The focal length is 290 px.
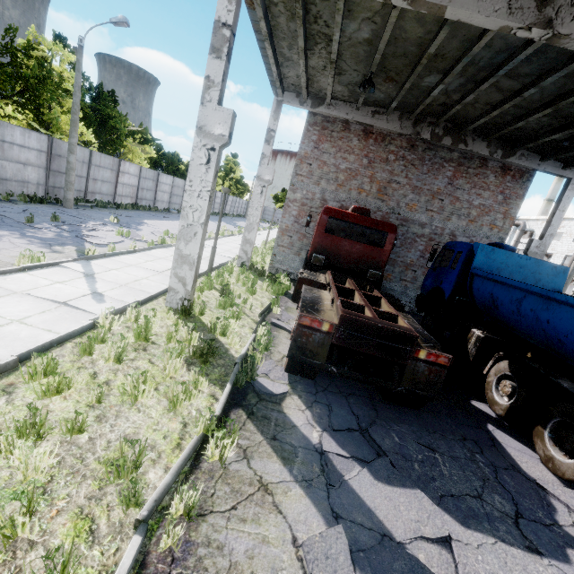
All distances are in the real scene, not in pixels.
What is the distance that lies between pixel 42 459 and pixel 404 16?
1061 centimetres

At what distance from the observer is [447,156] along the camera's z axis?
13.0 meters

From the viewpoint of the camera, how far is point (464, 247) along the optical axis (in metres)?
9.66

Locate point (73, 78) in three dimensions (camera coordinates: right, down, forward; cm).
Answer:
(-1560, -1521, 2094)

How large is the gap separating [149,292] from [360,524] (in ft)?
23.4

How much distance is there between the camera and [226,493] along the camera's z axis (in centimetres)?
313

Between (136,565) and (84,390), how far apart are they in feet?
7.97

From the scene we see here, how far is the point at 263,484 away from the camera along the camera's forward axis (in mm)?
3350

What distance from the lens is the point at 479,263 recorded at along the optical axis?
8859 millimetres

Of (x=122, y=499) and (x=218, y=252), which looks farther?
(x=218, y=252)

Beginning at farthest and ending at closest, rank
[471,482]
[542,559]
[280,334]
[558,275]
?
[558,275], [280,334], [471,482], [542,559]

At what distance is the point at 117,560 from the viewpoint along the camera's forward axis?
2361 mm

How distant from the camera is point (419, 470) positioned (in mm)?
4188

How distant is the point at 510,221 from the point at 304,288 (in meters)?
12.2

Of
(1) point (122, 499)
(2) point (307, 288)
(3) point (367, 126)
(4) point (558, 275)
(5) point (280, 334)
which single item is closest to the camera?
(1) point (122, 499)

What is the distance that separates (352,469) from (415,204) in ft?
41.7

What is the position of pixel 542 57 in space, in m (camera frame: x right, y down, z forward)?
(6.53, -5.86, 7.34)

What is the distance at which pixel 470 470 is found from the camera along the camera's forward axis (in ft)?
14.8

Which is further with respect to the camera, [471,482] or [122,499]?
[471,482]

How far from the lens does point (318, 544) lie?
2809 millimetres

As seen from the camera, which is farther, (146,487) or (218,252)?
(218,252)

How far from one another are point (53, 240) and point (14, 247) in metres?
1.77

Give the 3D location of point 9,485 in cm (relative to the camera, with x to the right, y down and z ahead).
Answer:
(-258, 184, 266)
